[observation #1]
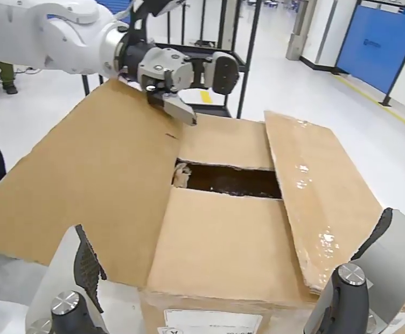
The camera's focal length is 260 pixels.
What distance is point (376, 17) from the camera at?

356.1 centimeters

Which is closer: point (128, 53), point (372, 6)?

point (128, 53)

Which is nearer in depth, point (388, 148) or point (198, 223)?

point (198, 223)

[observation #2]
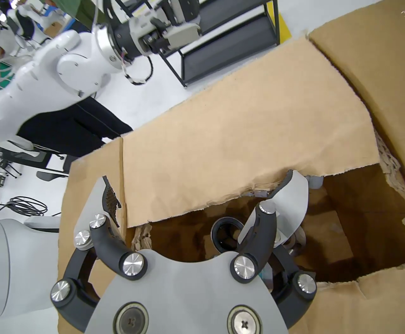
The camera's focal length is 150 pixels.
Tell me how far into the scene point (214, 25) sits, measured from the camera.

93.3 centimeters

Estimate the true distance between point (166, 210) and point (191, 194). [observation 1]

3.1 centimeters

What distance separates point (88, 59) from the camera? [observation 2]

26.7 centimeters

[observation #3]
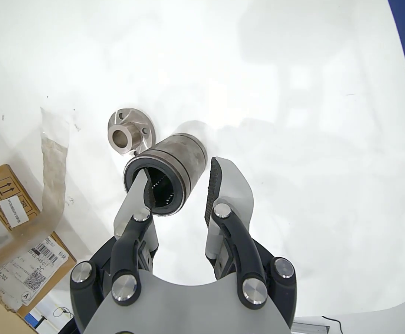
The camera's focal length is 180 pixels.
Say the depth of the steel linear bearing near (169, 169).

12.3 centimeters

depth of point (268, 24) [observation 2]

105.2 centimeters

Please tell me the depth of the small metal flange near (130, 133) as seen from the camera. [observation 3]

16.7 centimeters

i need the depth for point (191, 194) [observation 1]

27.2 centimeters

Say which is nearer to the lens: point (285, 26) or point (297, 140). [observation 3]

point (285, 26)

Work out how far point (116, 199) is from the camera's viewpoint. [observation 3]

24.3 centimeters

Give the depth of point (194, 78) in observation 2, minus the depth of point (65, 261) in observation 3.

96.7 centimeters

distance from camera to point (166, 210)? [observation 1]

25.6 centimeters

